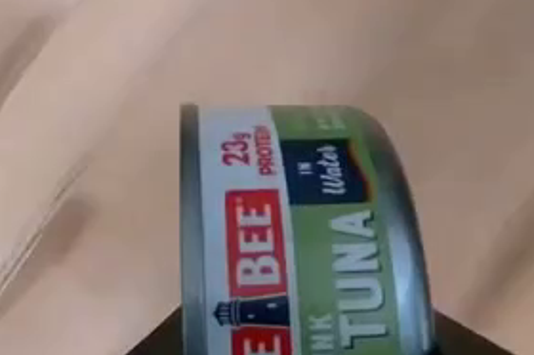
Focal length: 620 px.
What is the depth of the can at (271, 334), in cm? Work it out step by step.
True size ≈ 3.3 cm
Endpoints: (184, 334), (431, 334)
Size in pixels = 431 - 184 = 247 px
Distance = focal length · true size / size in pixels = 620 · 3.3 / 247 = 8.3 cm
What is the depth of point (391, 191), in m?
0.091
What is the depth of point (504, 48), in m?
0.278
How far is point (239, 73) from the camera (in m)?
0.264
